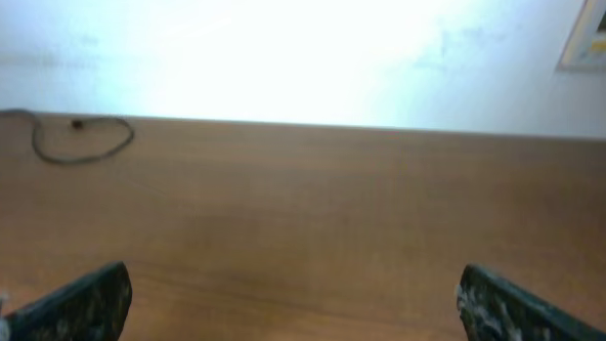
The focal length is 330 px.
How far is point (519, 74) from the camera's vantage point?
578mm

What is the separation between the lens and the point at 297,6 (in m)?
0.563

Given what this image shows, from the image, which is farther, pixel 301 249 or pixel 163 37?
pixel 163 37

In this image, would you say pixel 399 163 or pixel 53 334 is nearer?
pixel 53 334

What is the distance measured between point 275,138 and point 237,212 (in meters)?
0.209

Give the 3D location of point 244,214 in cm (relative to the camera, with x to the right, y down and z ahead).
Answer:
(-8.7, 6.5, 48.9)

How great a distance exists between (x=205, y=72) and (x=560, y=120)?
0.680 metres

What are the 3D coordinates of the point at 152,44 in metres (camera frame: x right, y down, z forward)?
(-0.297, -0.248, 0.639)

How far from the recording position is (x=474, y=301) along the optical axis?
8.9 centimetres

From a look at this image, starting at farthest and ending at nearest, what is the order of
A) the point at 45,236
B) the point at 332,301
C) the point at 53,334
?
the point at 45,236
the point at 332,301
the point at 53,334

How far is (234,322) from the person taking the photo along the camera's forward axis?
359mm

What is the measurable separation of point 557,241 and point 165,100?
72.8 centimetres

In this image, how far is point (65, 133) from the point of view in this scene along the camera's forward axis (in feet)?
2.290

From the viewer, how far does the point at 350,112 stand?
2.190 ft

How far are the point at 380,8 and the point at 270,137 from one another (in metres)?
0.301

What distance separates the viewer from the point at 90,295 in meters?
0.076

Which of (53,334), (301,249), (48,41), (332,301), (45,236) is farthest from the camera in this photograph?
(48,41)

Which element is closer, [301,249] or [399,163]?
[301,249]

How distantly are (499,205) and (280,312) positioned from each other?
35.3cm

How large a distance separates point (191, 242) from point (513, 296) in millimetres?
430

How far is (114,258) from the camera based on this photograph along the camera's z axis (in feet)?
1.413

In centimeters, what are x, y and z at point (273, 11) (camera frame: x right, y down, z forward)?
(-5.1, -27.8, 57.3)

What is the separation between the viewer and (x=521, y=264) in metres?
0.410
